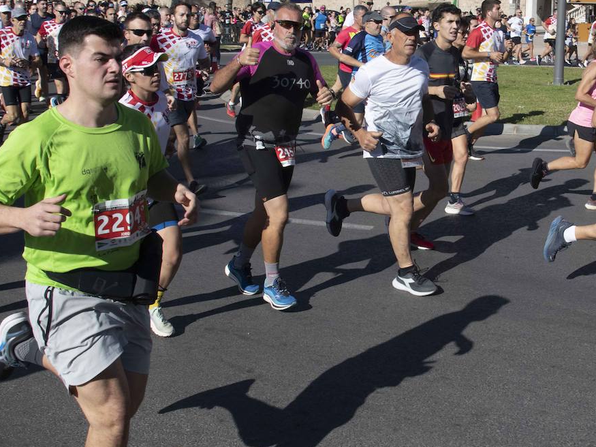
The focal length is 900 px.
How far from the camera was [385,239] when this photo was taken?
836 cm

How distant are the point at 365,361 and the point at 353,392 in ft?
1.58

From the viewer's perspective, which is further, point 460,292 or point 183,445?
point 460,292

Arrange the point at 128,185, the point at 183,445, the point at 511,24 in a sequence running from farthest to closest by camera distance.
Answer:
the point at 511,24 → the point at 183,445 → the point at 128,185

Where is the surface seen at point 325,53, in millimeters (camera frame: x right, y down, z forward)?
(1203, -7539, 40141)

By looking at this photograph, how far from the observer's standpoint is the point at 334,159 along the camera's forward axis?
41.5 feet

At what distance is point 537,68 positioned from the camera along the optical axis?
1139 inches

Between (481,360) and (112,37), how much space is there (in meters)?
3.12

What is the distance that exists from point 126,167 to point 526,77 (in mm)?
22605

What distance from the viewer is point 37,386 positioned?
4948 mm

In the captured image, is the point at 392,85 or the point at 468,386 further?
the point at 392,85

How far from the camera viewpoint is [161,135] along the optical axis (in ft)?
20.4

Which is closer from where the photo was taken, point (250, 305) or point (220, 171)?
point (250, 305)

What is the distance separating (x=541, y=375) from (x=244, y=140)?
270cm

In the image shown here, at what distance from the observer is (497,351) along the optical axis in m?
5.56

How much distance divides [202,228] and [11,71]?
669cm

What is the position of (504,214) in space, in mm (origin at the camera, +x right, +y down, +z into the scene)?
(2123, -94, 9342)

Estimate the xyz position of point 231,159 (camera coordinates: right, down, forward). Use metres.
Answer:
(-0.95, -0.91, 12.85)

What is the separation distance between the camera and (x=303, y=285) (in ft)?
22.9

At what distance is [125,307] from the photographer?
3432 mm

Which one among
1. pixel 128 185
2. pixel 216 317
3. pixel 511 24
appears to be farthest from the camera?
pixel 511 24

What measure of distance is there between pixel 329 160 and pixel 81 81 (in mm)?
9405

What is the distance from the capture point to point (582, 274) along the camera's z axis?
23.9 ft
